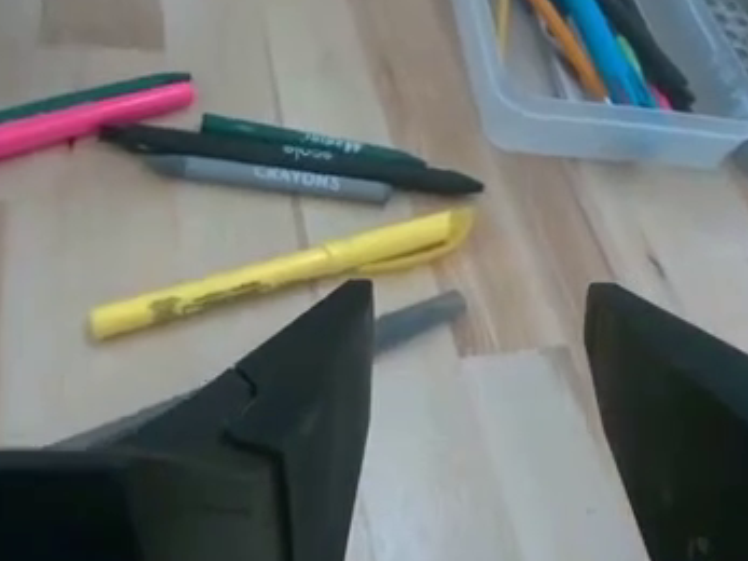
Suppose the grey crayon at (264,182) was accidentally set down in the dark green pen at (61,104)'s spot. To return it, should it go left or right in this view?
=> right
If the camera pans right, will the dark green pen at (61,104) drift toward the middle of the frame?
=> no
